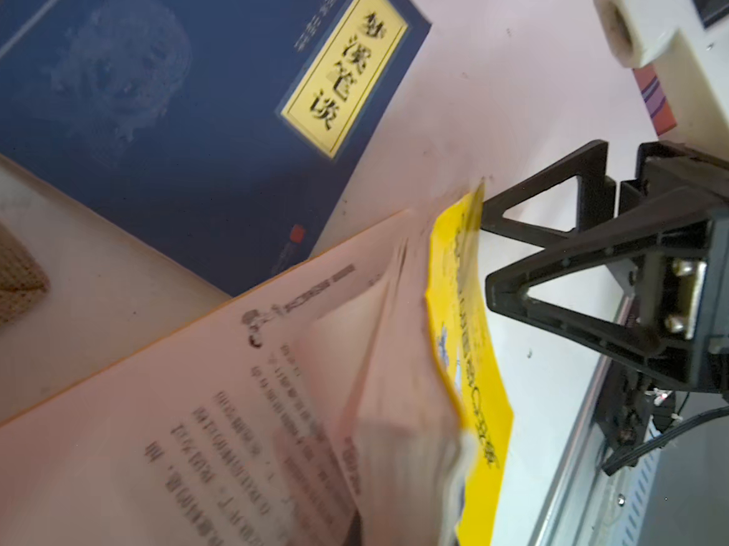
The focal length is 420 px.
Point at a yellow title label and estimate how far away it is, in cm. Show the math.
Location: (324, 103)
Edge pixels: (320, 50), (375, 82)
Span in the image = √((375 - 320)² + (82 - 50)²) = 64 px
Physical span ≈ 3.1 cm
Distance from the camera = focal length × physical span / span in the image = 420 × 3.1 / 64 = 20.3 cm
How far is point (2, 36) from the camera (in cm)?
13.5
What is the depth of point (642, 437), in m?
0.378
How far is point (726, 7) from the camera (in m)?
0.156
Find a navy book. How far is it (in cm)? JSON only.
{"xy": [179, 72], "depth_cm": 16.7}
